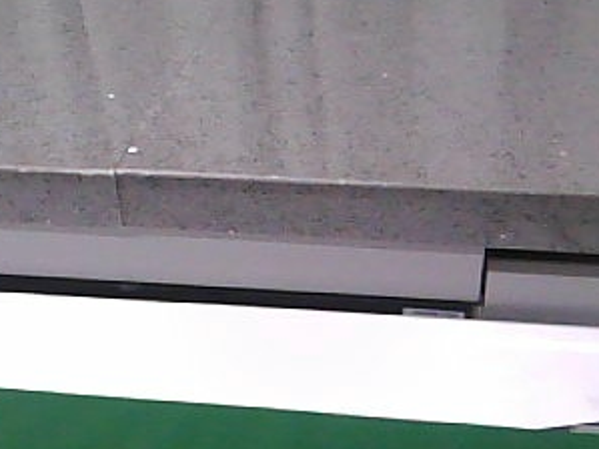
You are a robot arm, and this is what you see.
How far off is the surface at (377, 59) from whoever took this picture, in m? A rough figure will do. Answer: I'd estimate 0.73 m.
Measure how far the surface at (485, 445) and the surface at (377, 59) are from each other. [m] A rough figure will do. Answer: Somewhere around 0.39 m.
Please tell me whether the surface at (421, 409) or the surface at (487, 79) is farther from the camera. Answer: That's the surface at (487, 79).
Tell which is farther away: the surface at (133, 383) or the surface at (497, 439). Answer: I'd go with the surface at (133, 383).
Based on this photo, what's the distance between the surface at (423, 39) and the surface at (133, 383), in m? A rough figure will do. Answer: About 0.37 m apart.
